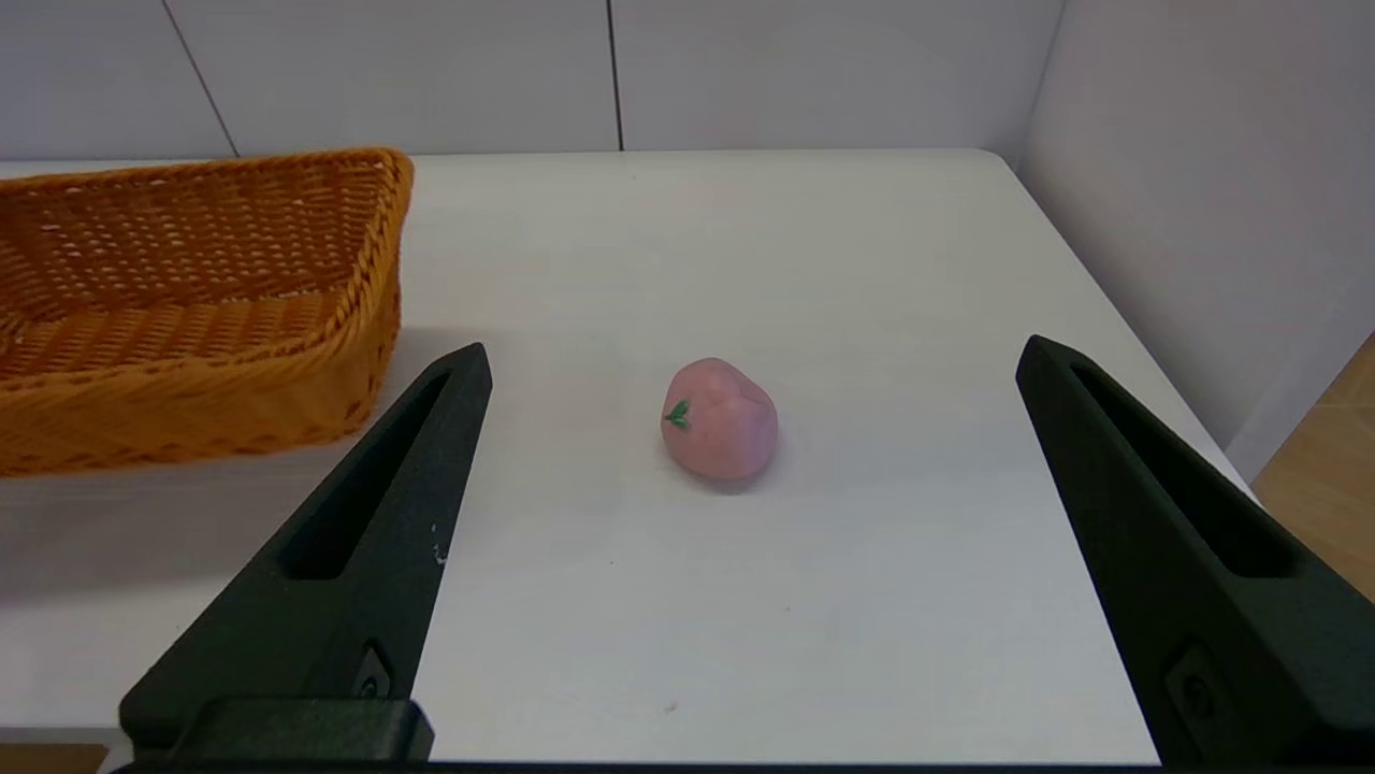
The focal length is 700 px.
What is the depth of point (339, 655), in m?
0.069
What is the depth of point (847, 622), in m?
0.277
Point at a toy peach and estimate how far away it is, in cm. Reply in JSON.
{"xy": [719, 420], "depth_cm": 30.8}
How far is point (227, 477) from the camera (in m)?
0.351
